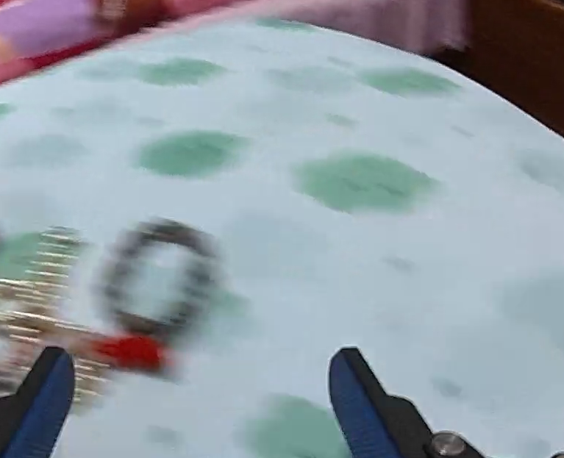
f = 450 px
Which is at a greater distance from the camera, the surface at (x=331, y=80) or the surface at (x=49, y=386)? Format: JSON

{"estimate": "surface at (x=331, y=80)"}

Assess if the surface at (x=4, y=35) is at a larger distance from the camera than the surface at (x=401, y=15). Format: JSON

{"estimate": false}

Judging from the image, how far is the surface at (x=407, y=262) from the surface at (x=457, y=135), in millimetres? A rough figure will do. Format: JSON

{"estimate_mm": 109}

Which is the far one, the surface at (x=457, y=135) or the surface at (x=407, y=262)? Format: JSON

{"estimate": "surface at (x=457, y=135)"}

